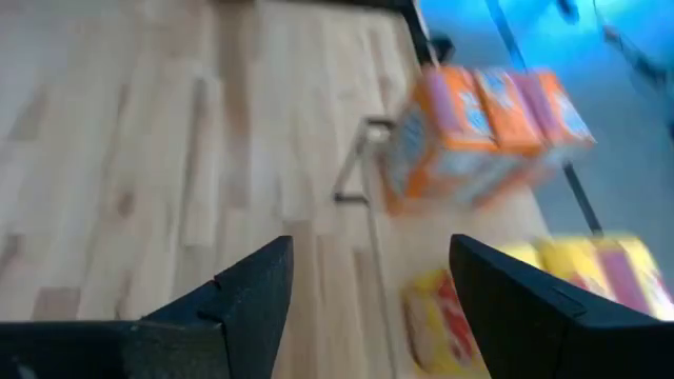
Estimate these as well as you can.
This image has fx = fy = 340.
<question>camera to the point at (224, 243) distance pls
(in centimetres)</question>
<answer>43.6</answer>
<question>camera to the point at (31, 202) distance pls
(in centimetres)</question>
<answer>40.8</answer>
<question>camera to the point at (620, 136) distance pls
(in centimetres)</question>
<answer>208.2</answer>
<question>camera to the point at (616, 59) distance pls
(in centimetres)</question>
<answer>250.8</answer>
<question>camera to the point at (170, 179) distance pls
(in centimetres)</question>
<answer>46.0</answer>
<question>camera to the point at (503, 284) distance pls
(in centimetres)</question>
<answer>7.5</answer>
